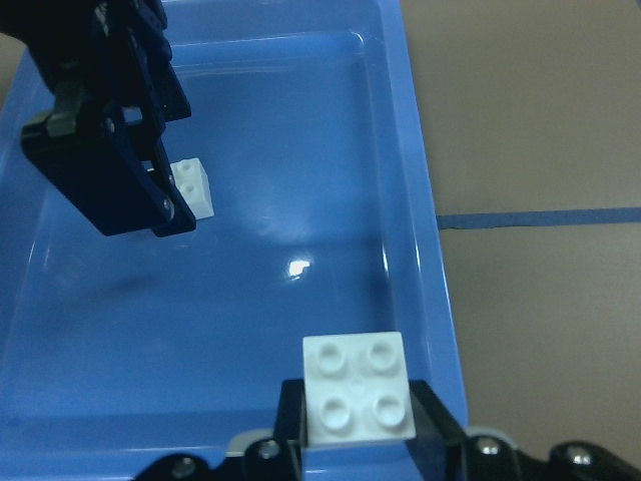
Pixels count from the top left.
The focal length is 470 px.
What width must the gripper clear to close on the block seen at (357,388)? ~32 millimeters
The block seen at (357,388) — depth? ~141 millimeters
